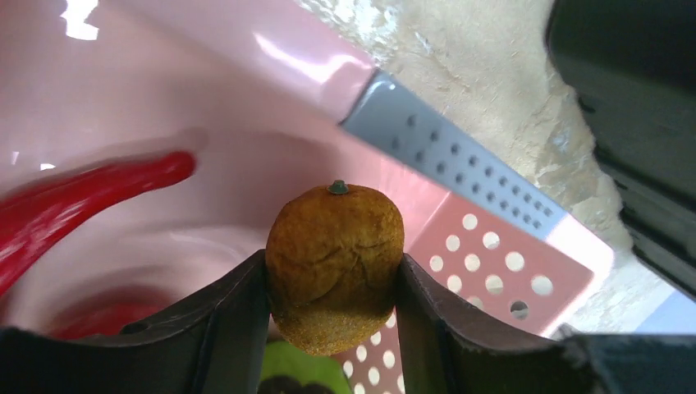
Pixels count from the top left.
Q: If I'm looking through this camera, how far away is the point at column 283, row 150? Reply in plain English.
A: It's about 14.3 cm away.
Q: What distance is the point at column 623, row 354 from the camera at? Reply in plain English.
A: 3.2 cm.
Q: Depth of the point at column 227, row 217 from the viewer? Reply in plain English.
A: Roughly 14.9 cm.
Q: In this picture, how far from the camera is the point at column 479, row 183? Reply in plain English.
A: Depth: 7.8 cm.
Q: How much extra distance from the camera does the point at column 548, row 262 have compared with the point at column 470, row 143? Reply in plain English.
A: Close to 8.2 cm.
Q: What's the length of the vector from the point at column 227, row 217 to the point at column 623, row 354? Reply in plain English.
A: ~14.1 cm
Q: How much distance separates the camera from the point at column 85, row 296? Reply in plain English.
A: 14.1 cm or so.
